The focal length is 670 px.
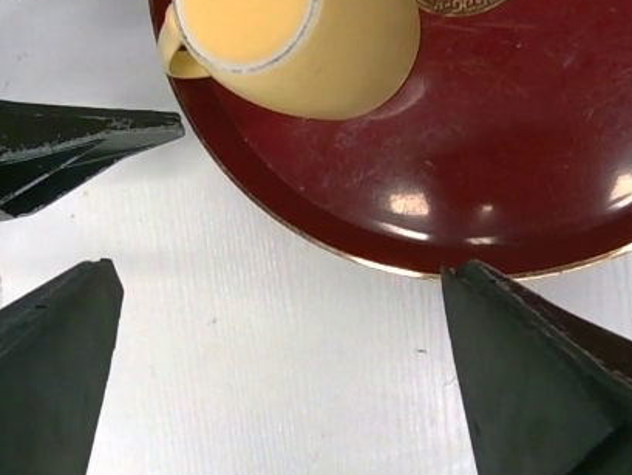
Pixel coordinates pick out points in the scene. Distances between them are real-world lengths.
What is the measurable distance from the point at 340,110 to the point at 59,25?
19.8 centimetres

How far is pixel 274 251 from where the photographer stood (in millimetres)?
344

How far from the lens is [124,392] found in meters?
0.389

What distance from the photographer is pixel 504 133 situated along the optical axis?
11.73 inches

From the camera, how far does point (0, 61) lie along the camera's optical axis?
39.3 cm

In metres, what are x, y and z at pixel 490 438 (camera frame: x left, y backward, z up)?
(-0.031, -0.122, -0.035)

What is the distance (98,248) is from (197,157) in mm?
85

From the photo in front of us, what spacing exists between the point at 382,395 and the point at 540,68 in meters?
0.169

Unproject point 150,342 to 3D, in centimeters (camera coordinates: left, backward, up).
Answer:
(9.4, -37.9, -5.9)

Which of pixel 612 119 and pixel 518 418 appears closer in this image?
pixel 518 418

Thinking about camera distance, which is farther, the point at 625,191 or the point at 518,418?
the point at 625,191

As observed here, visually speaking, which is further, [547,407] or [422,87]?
[422,87]

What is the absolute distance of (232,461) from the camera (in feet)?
1.210

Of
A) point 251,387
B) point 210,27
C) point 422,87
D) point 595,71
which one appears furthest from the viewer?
point 251,387

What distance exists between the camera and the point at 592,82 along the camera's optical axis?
28.3cm

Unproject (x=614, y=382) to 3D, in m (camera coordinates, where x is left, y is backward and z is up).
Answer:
(-0.035, -0.082, -0.017)

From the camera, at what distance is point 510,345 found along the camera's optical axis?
0.111 meters

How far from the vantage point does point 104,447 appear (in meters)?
0.399

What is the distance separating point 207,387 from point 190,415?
0.021 meters

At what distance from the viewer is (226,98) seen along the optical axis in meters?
0.342

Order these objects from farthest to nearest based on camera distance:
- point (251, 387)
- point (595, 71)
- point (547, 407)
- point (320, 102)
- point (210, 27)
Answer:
point (251, 387), point (595, 71), point (320, 102), point (210, 27), point (547, 407)
